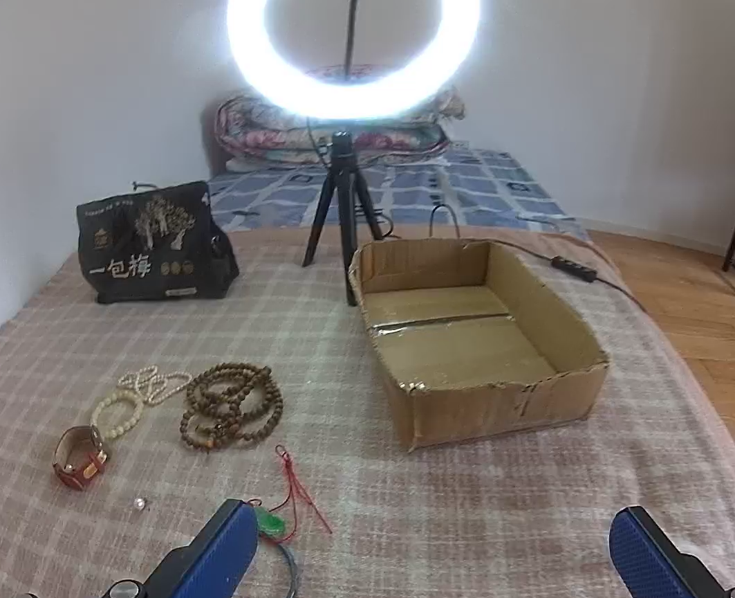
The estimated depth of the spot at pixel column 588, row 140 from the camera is 157 centimeters.
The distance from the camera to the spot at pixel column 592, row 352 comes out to 30 centimeters.
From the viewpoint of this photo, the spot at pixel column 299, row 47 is 150 centimeters away.
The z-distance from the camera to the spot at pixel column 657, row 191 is 159 centimeters.
